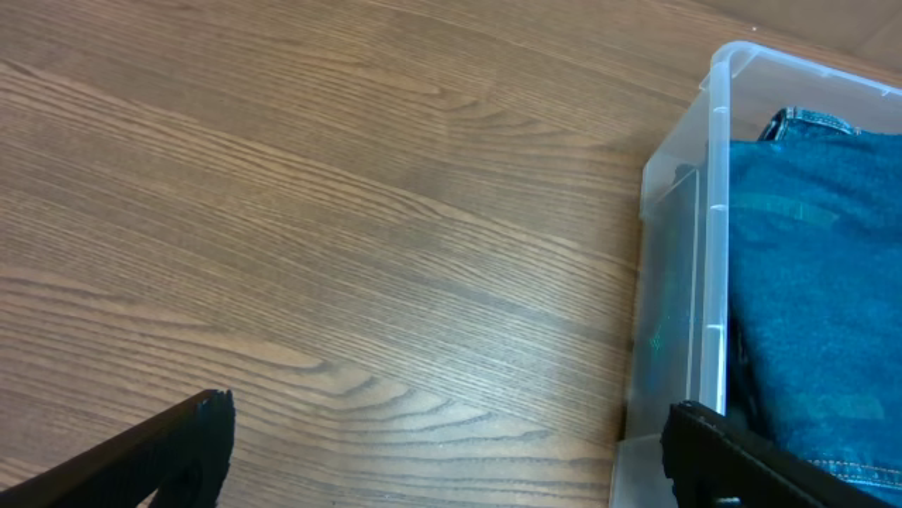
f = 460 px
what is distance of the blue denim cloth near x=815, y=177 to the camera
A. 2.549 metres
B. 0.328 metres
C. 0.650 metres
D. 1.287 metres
B
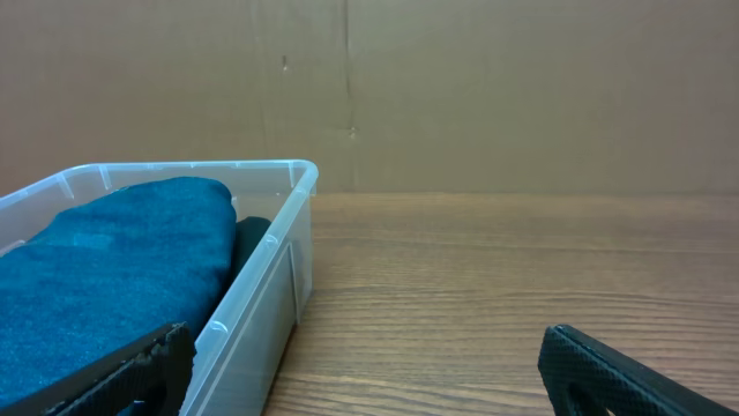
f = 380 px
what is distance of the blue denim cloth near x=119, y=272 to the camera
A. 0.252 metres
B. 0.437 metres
A
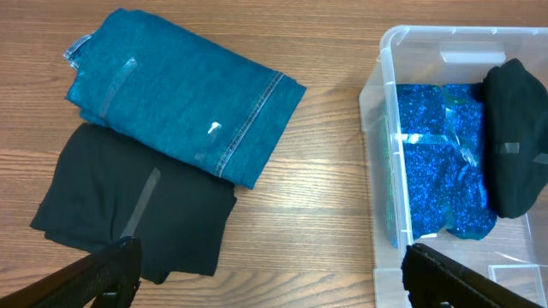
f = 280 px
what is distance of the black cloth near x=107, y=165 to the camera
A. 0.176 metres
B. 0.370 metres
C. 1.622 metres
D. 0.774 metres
B
